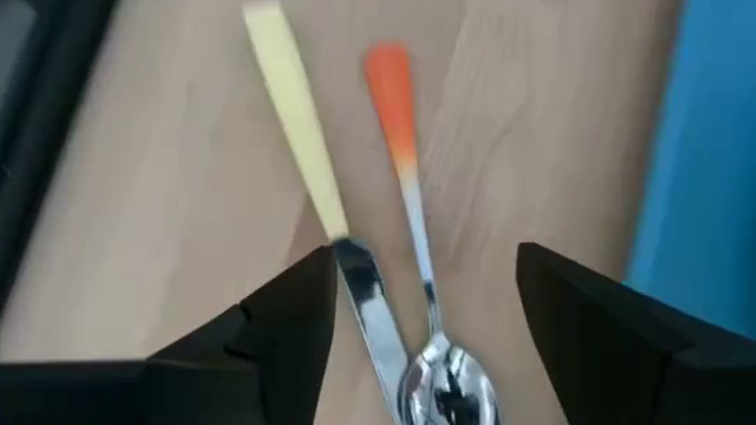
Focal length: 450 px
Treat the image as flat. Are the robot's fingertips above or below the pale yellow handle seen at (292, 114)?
The robot's fingertips appear below the pale yellow handle seen at (292, 114) in the image.
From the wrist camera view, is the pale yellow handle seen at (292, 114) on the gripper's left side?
Yep.
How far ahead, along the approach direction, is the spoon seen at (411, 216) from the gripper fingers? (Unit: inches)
Around 3.4 inches to go.
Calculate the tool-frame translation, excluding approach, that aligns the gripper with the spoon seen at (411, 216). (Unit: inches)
Move 0.1 inches right and 1.1 inches down.
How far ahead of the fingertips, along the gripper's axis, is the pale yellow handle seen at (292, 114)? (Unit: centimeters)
Estimated 10.1 centimeters.
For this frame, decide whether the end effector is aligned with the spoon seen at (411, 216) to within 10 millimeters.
Nope.
